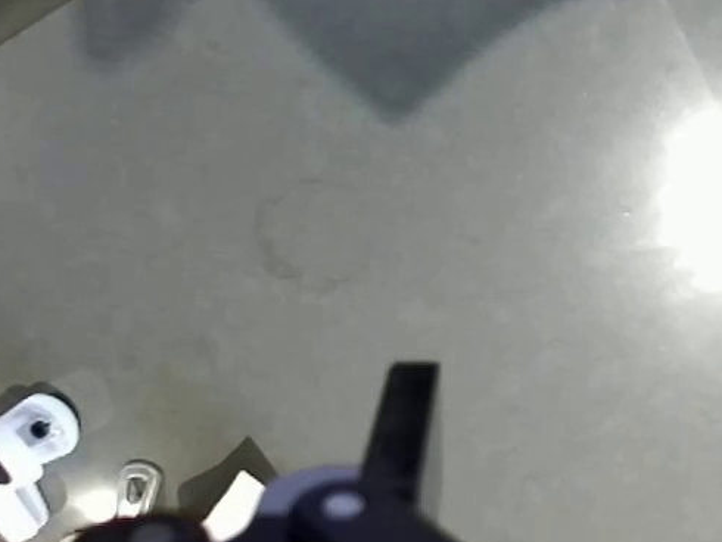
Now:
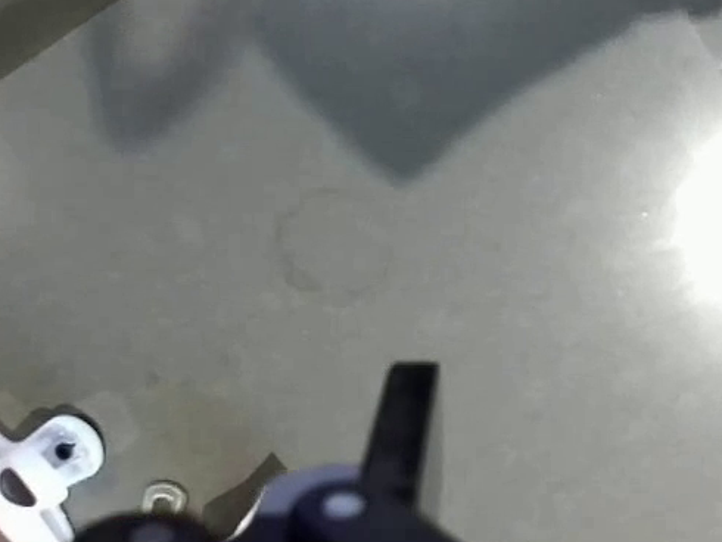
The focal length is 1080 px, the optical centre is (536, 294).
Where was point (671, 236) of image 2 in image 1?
[653, 236]
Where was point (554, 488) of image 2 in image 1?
[528, 478]
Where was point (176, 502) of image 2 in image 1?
[151, 483]
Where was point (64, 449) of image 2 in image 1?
[39, 428]
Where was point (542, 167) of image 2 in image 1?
[526, 163]
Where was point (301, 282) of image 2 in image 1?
[281, 268]
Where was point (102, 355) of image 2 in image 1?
[79, 335]
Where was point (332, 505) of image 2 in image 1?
on the gripper
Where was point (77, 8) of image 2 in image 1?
out of view
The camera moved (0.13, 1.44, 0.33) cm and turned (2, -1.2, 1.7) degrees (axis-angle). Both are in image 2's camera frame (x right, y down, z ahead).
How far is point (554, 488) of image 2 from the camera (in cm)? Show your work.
In image 1: (528, 478)
Lens distortion: small
With the camera's turn undone = (528, 478) rotated by (-2, 1.2, -1.7) degrees = (557, 517)
Parallax in y = 517 - 488 = 29 px
Pixels from centre = 517 - 294 = 223 px
Depth = (focal length × move down - pixels from centre × move ahead) / parallax = (1080 × 1.44 - 223 × 0.33) / 29 = (1555.2 - 73.59) / 29 = 1481.61 / 29 = 51.1 cm
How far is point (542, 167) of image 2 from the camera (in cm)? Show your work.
In image 1: (526, 163)
Lens distortion: small
With the camera's turn undone = (526, 163) rotated by (-2, 1.2, -1.7) degrees = (545, 201)
Parallax in y = 201 - 167 = 34 px
Pixels from centre = 201 - 294 = -93 px
Depth = (focal length × move down - pixels from centre × move ahead) / parallax = (1080 × 1.44 - (-93) × 0.33) / 34 = (1555.2 - (-30.69)) / 34 = 1585.89 / 34 = 46.6 cm
